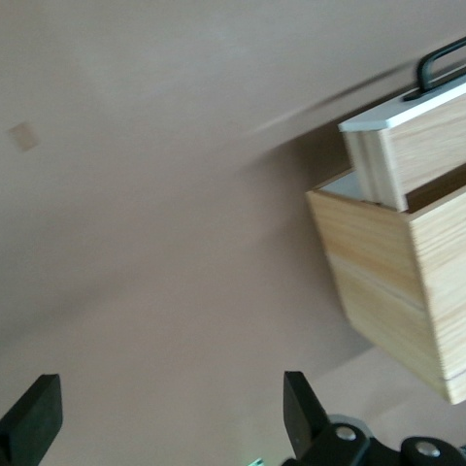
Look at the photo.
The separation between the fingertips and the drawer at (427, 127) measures 39 centimeters.
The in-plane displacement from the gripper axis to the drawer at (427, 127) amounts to 25 centimeters to the right and 16 centimeters up.
